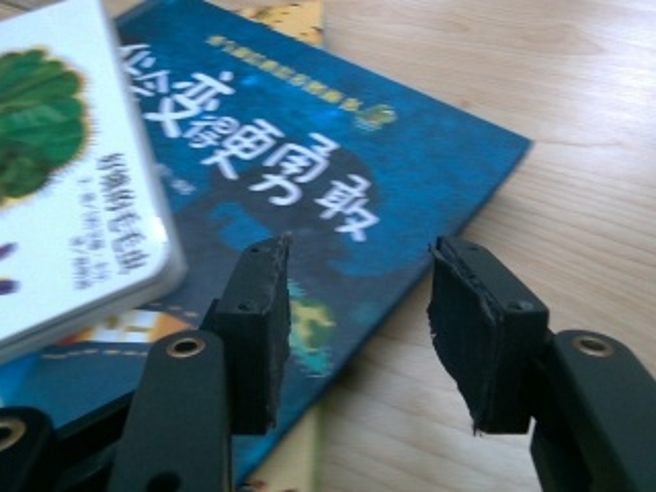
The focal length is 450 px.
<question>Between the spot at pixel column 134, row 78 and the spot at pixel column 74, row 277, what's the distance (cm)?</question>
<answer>11.3 centimeters</answer>
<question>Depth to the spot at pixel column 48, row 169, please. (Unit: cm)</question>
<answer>15.5 centimeters</answer>
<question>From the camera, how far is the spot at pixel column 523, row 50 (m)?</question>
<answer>0.227 meters</answer>
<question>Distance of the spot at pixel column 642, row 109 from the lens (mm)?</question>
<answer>194 millimeters</answer>
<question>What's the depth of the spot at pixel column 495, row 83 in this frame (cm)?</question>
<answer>21.5 centimeters</answer>
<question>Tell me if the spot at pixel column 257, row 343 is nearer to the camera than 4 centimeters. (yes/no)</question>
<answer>No</answer>
